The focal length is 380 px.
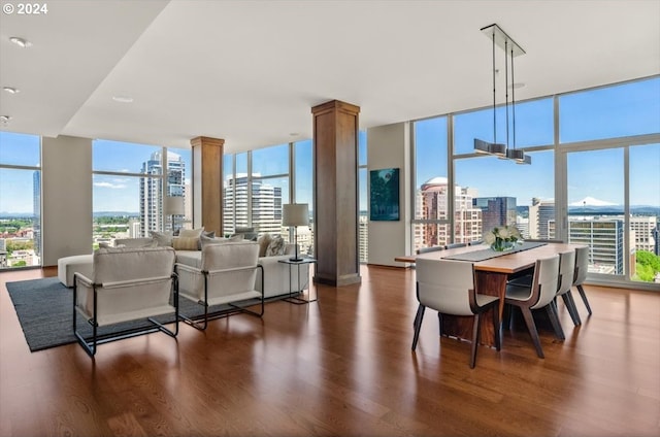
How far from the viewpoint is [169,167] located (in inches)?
404

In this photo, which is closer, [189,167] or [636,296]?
[636,296]

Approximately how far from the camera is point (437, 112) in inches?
266

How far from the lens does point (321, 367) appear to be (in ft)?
9.04

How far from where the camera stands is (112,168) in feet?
30.7

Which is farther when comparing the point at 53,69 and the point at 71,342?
the point at 53,69

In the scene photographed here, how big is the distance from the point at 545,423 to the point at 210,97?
5.68 metres

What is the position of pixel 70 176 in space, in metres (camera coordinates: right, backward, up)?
(-5.93, -8.62, 0.96)

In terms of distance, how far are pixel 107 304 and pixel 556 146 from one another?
6.40m

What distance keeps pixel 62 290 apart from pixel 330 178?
14.1 ft

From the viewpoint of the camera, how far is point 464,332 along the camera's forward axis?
3.29m

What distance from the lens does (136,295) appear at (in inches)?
127

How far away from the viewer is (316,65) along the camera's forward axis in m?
4.52

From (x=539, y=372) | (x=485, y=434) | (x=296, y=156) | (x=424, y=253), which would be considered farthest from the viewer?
(x=296, y=156)

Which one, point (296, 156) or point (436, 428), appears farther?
point (296, 156)

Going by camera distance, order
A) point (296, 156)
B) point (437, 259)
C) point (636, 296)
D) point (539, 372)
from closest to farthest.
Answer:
point (539, 372), point (437, 259), point (636, 296), point (296, 156)

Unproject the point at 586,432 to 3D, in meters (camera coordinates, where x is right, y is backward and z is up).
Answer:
(1.31, -1.92, -1.09)

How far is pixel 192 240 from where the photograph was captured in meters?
6.58

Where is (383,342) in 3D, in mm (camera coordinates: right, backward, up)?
(463, -3285, -1084)

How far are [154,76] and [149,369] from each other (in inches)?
147

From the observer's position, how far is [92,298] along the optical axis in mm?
3080

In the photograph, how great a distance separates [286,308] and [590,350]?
3004 mm

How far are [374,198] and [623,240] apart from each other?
4252mm
